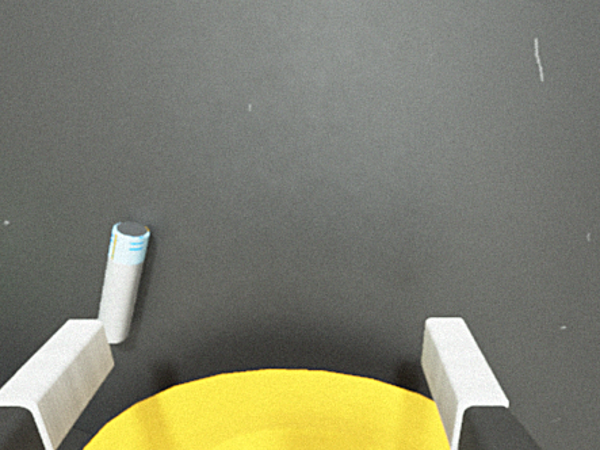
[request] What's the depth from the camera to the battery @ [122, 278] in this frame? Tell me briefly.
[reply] About 13.1cm from the camera.
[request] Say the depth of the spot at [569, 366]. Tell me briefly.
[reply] Its depth is about 14.5cm.
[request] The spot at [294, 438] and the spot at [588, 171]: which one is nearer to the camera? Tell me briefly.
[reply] I'd say the spot at [588, 171].
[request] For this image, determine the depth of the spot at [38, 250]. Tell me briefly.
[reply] It's roughly 14.0cm from the lens.
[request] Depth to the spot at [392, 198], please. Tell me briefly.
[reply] I'd estimate 12.4cm.
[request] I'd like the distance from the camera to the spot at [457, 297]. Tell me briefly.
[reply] I'd say 13.7cm.
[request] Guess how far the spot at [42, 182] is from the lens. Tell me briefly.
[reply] I'd estimate 13.0cm.
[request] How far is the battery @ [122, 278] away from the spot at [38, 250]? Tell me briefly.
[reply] Around 3.5cm, point to point.
